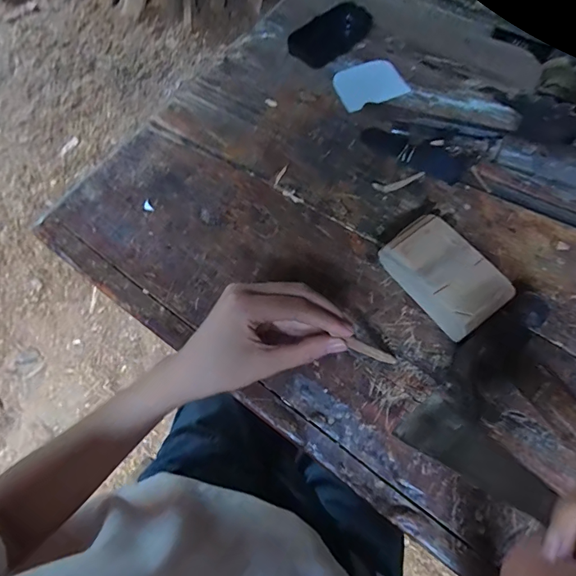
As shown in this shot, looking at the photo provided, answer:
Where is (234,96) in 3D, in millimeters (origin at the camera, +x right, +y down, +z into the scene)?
(-63, -224, 476)

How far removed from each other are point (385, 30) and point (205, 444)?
0.597 meters

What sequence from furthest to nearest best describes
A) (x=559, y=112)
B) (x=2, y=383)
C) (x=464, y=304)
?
(x=2, y=383)
(x=559, y=112)
(x=464, y=304)

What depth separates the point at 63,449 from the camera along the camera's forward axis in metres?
0.337

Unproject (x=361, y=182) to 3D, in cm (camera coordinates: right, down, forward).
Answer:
(7.7, -11.1, 43.0)

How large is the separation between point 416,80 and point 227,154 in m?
0.246

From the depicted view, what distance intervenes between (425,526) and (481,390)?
0.114 meters

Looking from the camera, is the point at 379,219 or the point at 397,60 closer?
the point at 379,219

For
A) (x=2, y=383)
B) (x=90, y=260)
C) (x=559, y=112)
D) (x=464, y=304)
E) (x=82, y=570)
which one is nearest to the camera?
(x=82, y=570)

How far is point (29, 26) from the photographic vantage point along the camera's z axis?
189.0 cm

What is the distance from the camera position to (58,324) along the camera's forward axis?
1304 millimetres

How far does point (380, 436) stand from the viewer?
33.3 cm

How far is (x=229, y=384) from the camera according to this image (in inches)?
12.08

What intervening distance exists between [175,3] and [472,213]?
196.5 centimetres

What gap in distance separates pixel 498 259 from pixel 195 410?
1.455ft

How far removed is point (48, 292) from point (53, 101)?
86.2cm

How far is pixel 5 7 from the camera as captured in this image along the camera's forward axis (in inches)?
76.01

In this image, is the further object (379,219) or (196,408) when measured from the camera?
(196,408)

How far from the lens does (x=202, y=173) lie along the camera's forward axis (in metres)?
0.438

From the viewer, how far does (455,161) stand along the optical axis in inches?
16.95

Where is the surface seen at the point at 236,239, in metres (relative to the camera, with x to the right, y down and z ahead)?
(-0.051, -0.048, 0.403)

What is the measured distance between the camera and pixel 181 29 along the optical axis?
5.868 ft
